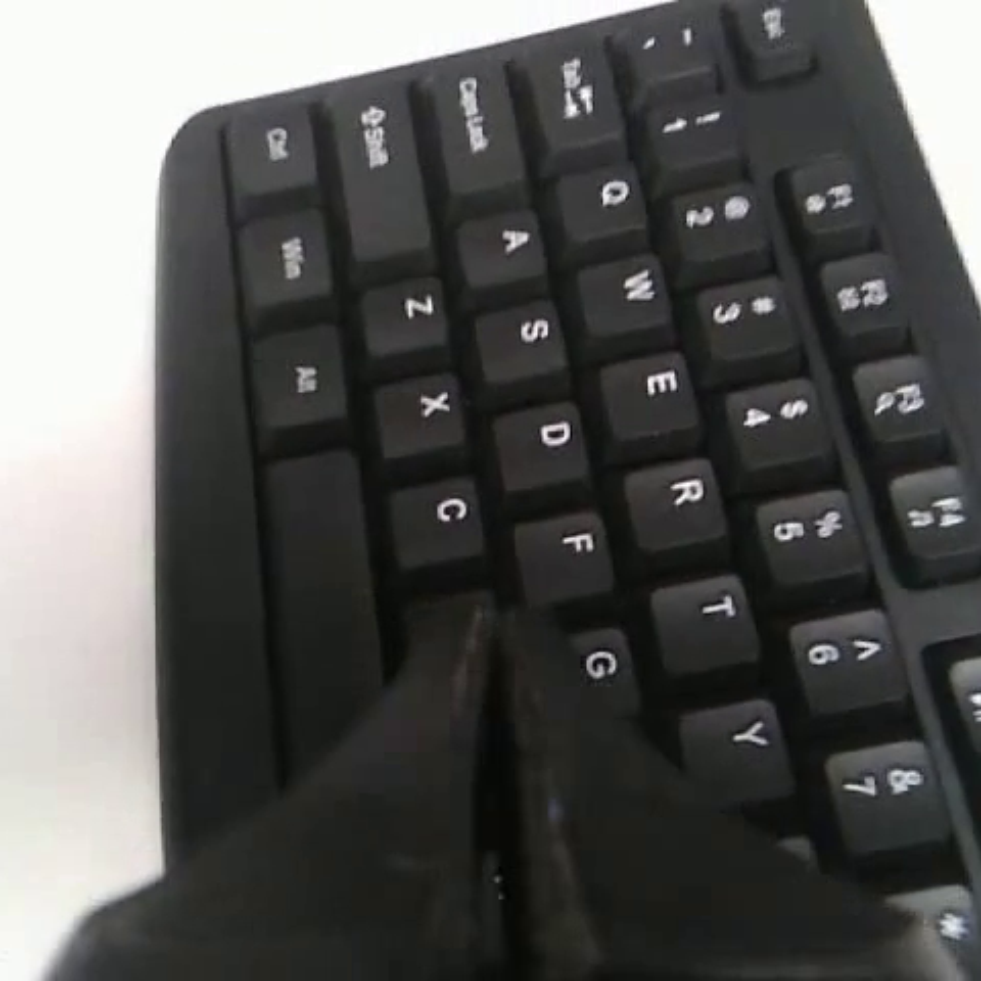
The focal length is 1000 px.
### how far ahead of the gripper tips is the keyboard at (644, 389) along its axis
5.8 centimeters

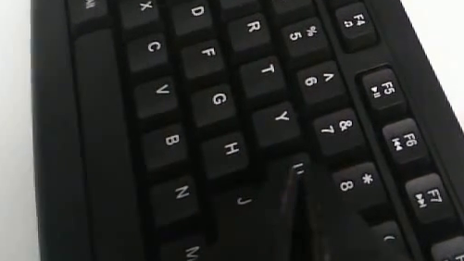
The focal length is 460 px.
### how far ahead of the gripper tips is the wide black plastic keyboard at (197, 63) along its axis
5.8 centimeters

